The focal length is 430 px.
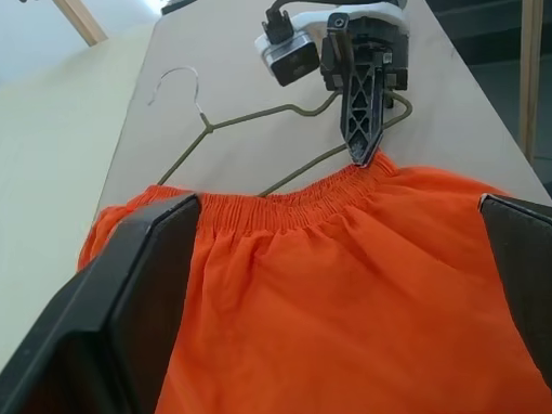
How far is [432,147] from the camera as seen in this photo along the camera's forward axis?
32.2cm

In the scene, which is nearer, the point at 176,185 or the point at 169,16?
the point at 176,185

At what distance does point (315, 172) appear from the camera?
1.163 ft

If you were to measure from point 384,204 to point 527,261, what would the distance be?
0.692 ft

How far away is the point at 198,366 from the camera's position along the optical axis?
0.897 ft

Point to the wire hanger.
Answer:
(279, 126)

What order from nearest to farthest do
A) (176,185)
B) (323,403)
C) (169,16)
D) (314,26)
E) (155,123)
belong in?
(323,403), (314,26), (176,185), (155,123), (169,16)

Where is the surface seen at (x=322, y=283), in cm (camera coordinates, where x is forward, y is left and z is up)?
(27.6, -3.0, -4.9)

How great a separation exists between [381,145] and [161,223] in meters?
0.288

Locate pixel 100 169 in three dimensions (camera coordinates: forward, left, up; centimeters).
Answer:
(49.4, 20.1, 4.3)

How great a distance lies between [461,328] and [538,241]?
16.8 cm

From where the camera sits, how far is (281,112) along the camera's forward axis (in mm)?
423

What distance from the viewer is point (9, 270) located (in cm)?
44.6

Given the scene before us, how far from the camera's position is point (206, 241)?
33.0cm

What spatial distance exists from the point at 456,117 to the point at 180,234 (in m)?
0.302

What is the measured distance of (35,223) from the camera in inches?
18.88

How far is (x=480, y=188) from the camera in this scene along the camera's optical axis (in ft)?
0.885

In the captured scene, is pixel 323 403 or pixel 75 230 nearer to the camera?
pixel 323 403
